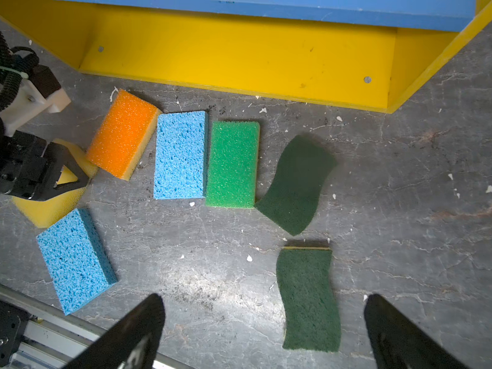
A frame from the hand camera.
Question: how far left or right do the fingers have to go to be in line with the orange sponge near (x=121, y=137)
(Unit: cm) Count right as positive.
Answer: -21.3

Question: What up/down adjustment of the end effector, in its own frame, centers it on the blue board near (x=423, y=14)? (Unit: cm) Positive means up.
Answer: +12.4

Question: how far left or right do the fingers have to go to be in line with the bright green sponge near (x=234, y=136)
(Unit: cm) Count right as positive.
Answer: -4.1

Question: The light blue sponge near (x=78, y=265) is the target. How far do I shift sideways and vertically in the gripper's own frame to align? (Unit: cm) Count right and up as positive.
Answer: [-26.7, -14.4]

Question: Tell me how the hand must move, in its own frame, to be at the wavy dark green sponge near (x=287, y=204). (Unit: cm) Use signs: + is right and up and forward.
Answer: [+3.1, -5.5, +16.7]

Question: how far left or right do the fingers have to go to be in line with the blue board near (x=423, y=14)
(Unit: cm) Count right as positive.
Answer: +12.0

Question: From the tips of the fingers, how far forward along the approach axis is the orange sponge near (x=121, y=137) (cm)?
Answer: 24.9

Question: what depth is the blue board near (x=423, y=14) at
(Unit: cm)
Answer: 15.4

